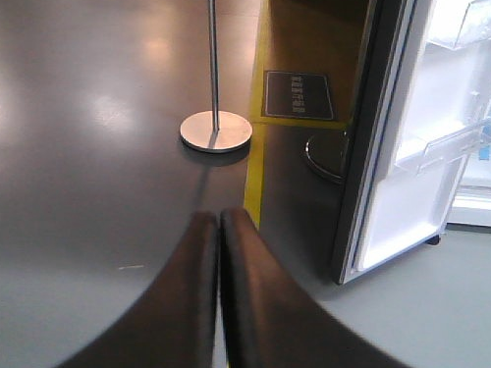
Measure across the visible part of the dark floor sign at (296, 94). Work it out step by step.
Physical span ≈ 27.9 cm
Opposite edges: (265, 93), (330, 97)
Span in pixels = √((330 - 265)² + (97 - 93)²) = 65 px
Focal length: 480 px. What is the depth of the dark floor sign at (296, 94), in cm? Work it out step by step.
Depth = focal length · physical span / span in pixels = 480 · 27.9 / 65 = 206.0 cm
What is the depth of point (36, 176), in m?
1.608
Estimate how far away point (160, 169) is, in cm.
164.2
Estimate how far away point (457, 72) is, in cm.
98.8
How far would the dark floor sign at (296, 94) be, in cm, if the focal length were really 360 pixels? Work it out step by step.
Depth = focal length · physical span / span in pixels = 360 · 27.9 / 65 = 154.5 cm
